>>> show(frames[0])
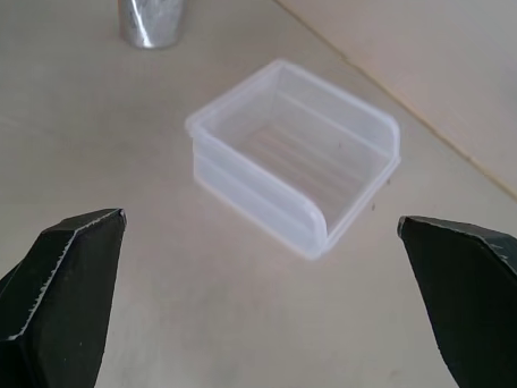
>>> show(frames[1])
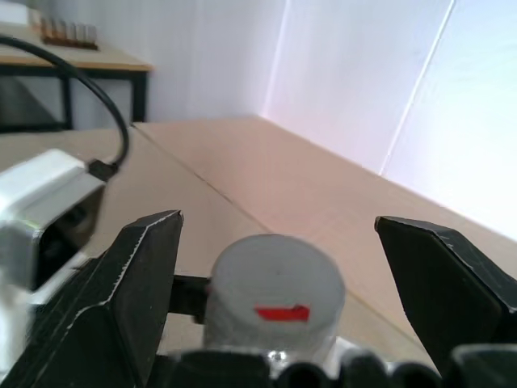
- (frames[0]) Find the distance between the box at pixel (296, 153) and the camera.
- I'd say 32.1 cm.
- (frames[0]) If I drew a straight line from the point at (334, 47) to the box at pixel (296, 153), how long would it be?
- About 15.9 cm.
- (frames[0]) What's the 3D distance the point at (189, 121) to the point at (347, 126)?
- About 12.4 cm apart.
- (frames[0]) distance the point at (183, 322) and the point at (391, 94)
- Straight line: 27.3 cm.
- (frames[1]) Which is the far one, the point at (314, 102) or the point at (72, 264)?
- The point at (314, 102) is farther.
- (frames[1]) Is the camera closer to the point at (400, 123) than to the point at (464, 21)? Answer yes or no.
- No.
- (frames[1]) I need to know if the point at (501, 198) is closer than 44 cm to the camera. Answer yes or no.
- No.
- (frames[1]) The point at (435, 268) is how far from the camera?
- About 7.4 cm.
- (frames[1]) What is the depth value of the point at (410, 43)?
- 65.3 cm.
